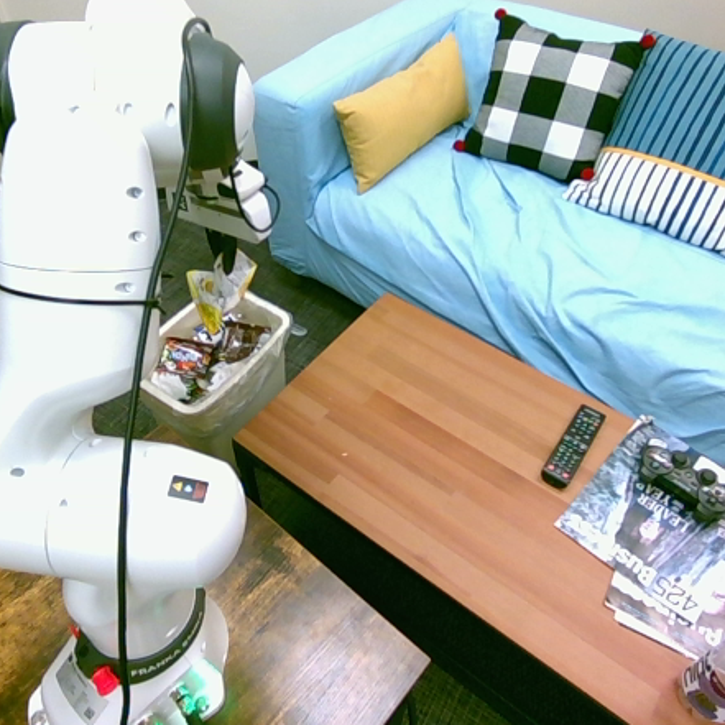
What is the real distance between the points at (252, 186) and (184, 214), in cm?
16.6
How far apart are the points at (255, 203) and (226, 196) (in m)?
0.048
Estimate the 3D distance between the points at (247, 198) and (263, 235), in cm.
7.2
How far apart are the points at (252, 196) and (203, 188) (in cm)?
7.7
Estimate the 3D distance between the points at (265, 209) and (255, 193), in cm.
3.3
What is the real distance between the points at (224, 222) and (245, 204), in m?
0.071
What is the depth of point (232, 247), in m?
1.110
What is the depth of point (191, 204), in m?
1.071
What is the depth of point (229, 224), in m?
1.045
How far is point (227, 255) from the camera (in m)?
1.109
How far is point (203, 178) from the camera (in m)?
0.892
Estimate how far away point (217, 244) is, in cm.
110.4
